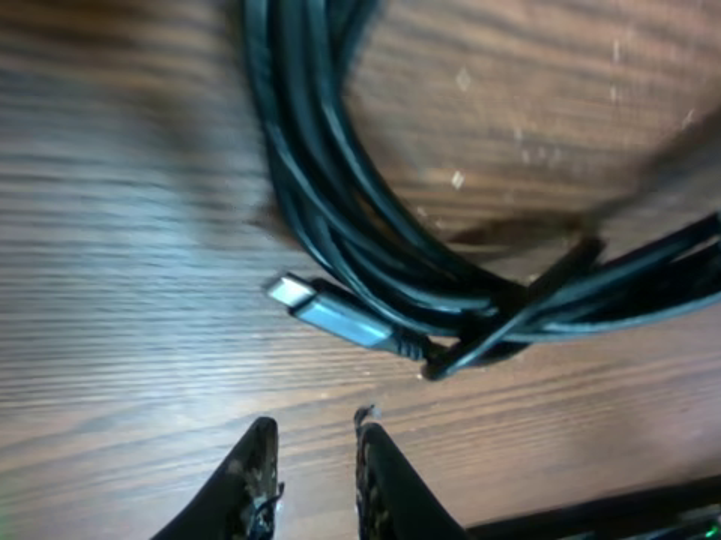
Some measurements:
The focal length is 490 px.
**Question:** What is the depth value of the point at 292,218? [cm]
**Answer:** About 9.6 centimeters from the camera.

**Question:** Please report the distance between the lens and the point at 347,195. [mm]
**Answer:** It's roughly 94 millimeters from the lens.

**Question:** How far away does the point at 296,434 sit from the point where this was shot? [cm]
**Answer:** I'd estimate 16.9 centimeters.

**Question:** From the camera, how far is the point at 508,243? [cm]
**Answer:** Somewhere near 12.4 centimeters.

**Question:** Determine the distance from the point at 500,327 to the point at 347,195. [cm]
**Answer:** Around 5.8 centimeters, point to point.

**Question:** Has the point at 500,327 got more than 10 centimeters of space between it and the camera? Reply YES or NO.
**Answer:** YES

